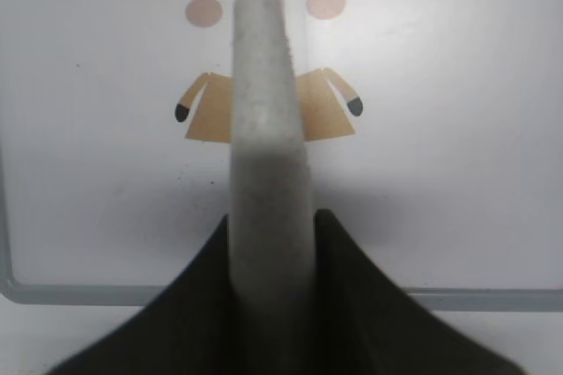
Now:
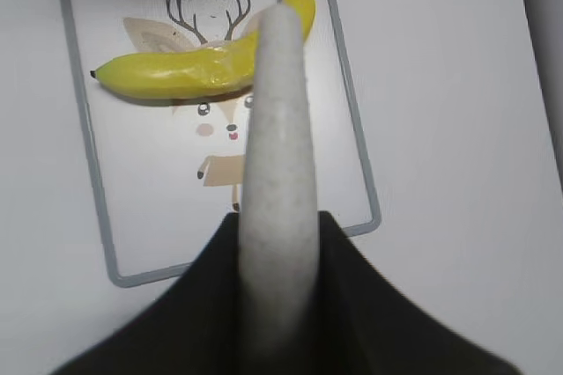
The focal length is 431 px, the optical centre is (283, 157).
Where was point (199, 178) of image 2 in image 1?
[180, 120]
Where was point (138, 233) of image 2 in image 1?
[59, 210]
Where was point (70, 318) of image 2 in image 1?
out of view
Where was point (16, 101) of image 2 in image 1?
out of view
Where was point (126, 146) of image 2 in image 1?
[47, 31]
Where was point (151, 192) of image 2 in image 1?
[86, 133]
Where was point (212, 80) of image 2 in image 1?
out of view
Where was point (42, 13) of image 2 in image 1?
out of view
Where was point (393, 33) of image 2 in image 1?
out of view
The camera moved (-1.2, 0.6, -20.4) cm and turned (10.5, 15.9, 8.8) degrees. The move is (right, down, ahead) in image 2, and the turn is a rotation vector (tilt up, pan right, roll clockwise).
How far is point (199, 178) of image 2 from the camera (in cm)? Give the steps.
Match in image 1: (180, 120)
Lens distortion: small
With the camera's turn undone = (180, 120) rotated by (-10.5, -15.9, -8.8) degrees = (41, 228)
Disparity in x = 41 − 199 = -158 px
Pixels from centre = 41 − 283 = -242 px
Depth = (focal length × move right − pixels from centre × move ahead) ÷ disparity = (431 × (-1.2) − (-242) × (-20.4)) ÷ (-158) = (-517.2 − 4936.8) ÷ (-158) = -5454 ÷ (-158) = 34.5 cm
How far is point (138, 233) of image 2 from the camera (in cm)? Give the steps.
Match in image 1: (59, 210)
Lens distortion: small
With the camera's turn undone = (59, 210) rotated by (-10.5, -15.9, -8.8) degrees = (-121, 370)
Disparity in x = -121 − 138 = -259 px
Pixels from centre = -121 − 283 = -404 px
Depth = (focal length × move right − pixels from centre × move ahead) ÷ disparity = (431 × (-1.2) − (-404) × (-20.4)) ÷ (-259) = (-517.2 − 8241.6) ÷ (-259) = -8758.8 ÷ (-259) = 33.8 cm
